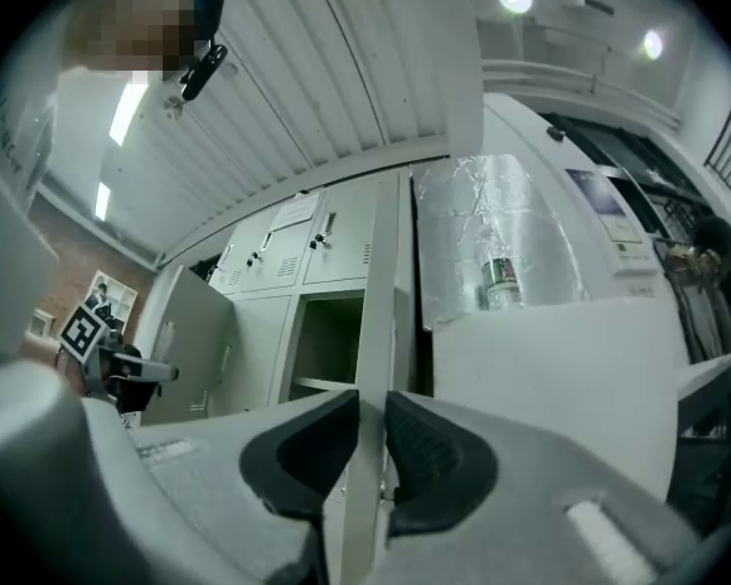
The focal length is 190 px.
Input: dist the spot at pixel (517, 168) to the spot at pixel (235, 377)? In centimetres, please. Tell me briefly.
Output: Just about 116.5 centimetres.
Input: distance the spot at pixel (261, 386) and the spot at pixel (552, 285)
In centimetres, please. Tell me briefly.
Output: Close to 74.1 centimetres.
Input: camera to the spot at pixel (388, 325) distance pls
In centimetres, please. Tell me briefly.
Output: Approximately 11.3 centimetres.
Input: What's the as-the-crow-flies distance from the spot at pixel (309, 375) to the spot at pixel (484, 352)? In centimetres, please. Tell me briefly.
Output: Looks like 45.8 centimetres.
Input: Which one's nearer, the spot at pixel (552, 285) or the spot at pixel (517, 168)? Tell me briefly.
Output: It's the spot at pixel (552, 285).
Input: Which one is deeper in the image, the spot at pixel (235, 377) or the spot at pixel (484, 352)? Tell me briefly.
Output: It would be the spot at pixel (235, 377).
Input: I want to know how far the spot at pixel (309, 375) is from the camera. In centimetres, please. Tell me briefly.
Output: Depth: 51.1 centimetres.
